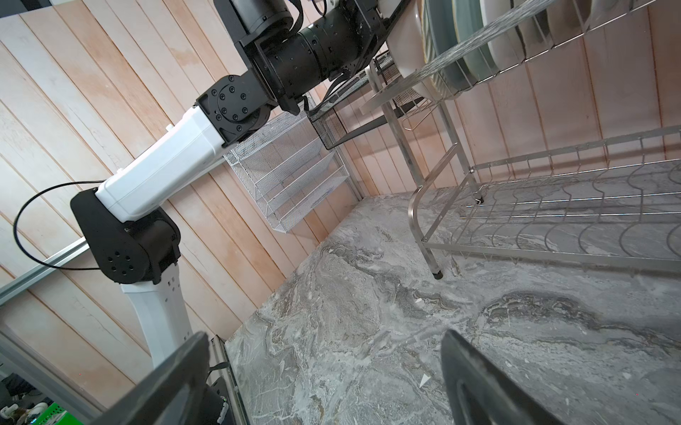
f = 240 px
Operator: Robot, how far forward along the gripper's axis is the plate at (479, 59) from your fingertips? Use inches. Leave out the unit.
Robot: 9.7
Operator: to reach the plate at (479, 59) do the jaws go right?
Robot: yes
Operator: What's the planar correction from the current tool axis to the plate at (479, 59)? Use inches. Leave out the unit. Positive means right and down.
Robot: (6.6, -4.3)
